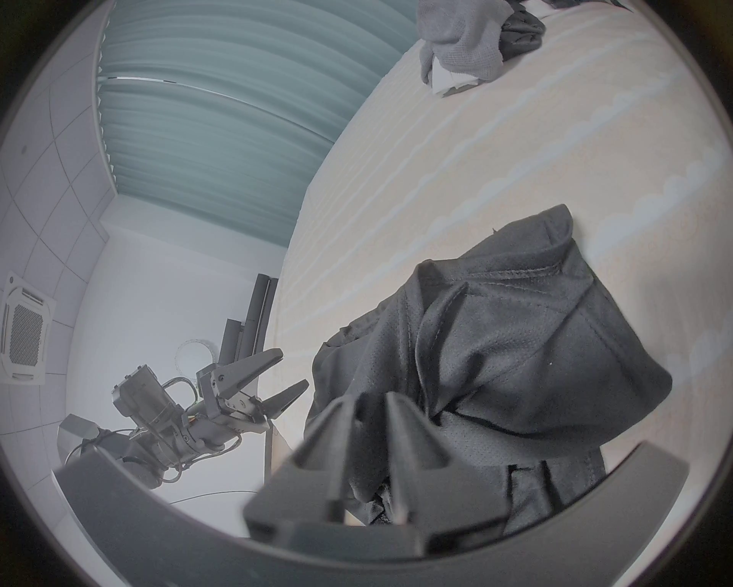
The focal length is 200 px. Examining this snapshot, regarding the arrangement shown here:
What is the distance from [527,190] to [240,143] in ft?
6.294

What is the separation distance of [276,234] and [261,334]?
1.217 meters

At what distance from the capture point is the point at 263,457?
1.868 metres

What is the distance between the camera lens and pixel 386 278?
222mm

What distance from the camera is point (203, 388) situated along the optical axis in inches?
5.74

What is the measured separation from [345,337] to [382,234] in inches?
5.49

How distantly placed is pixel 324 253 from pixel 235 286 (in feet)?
7.606

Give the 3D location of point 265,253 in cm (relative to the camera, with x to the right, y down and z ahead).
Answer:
(-129.5, -52.4, 235.3)

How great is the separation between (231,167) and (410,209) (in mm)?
1986

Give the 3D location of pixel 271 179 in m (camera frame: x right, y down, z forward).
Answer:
(-0.854, -1.026, 1.518)

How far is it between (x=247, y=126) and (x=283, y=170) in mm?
472

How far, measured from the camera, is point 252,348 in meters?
2.006

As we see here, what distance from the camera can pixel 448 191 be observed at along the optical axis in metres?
0.170

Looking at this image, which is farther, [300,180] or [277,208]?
[277,208]

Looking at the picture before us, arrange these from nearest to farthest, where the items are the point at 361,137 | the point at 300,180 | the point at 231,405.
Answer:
the point at 231,405
the point at 361,137
the point at 300,180

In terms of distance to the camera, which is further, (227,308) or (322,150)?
(227,308)

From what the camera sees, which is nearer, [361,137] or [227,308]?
[361,137]

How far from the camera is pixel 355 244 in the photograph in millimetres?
318

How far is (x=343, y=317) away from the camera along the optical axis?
0.285 metres

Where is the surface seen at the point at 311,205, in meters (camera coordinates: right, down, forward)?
(-0.265, -0.428, 0.886)

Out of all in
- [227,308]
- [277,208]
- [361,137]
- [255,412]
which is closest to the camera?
[255,412]

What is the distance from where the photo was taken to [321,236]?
1.711 feet

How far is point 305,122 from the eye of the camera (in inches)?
42.52
